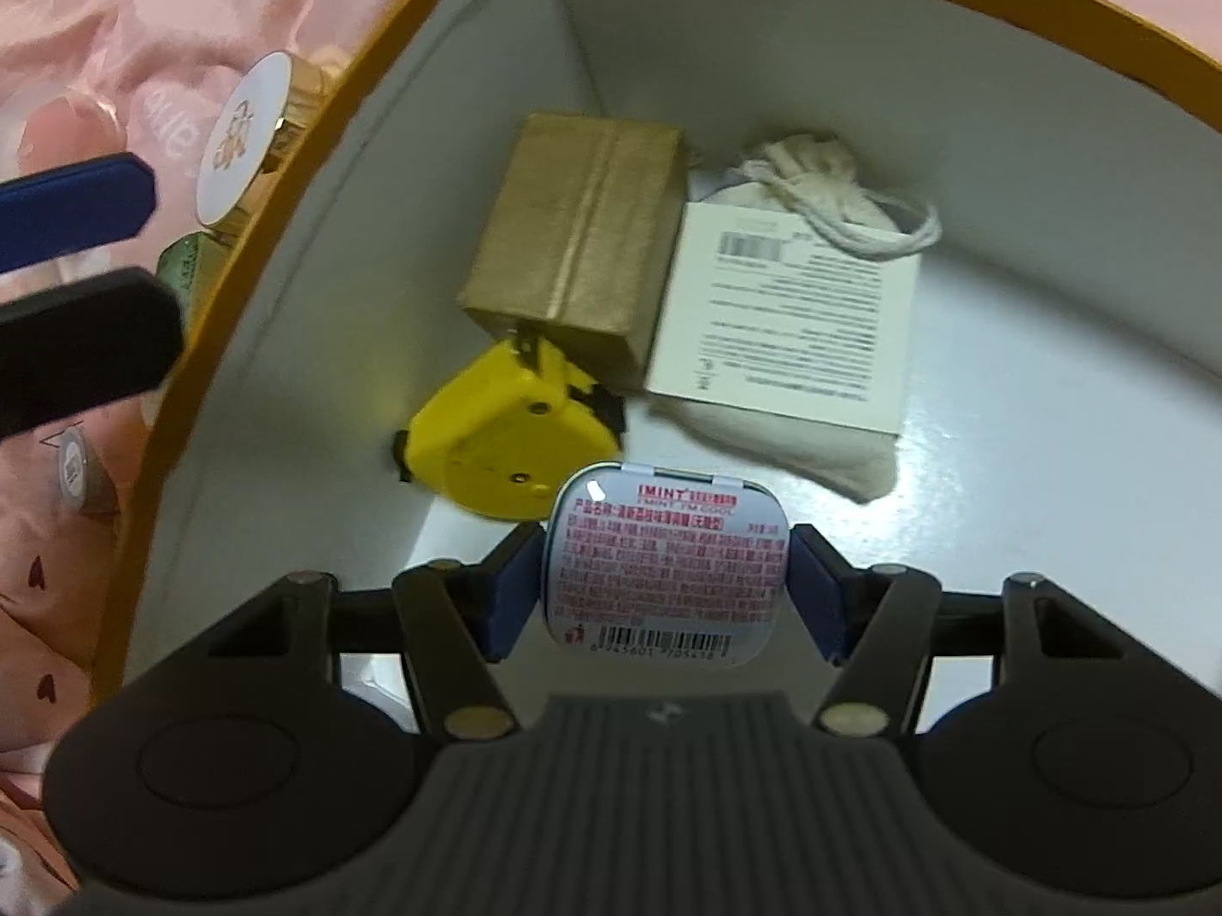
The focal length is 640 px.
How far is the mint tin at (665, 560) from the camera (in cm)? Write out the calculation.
Physical span ≈ 4.2 cm
Edge pixels: (652, 660), (678, 470)
Apparent span = √((678 − 652)² + (660 − 470)²) = 192 px
Distance = focal length × physical span ÷ apparent span = 640 × 4.2 ÷ 192 = 14.0 cm
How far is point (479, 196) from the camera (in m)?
0.154
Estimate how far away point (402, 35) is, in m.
0.107
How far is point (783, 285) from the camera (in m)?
0.171
